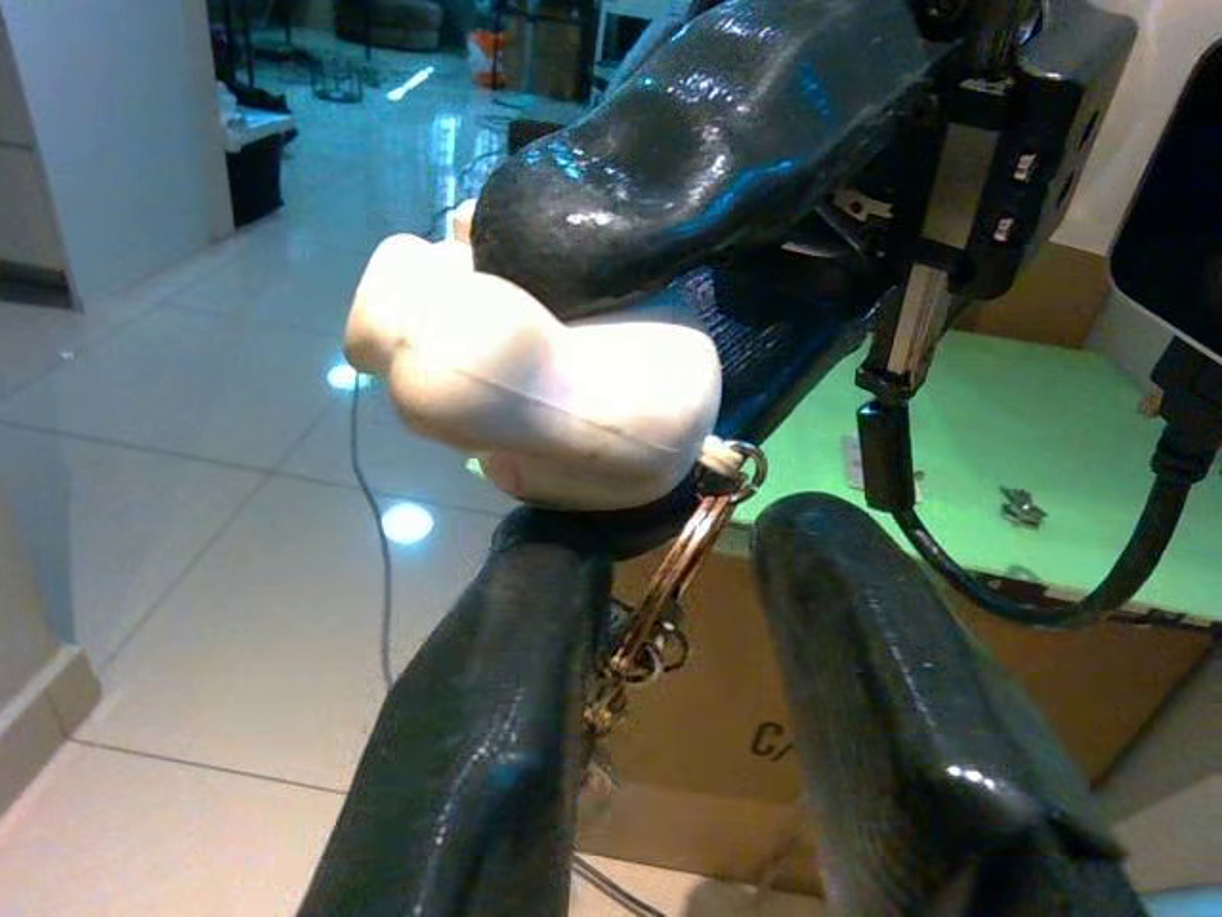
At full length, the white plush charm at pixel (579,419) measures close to 0.038m.
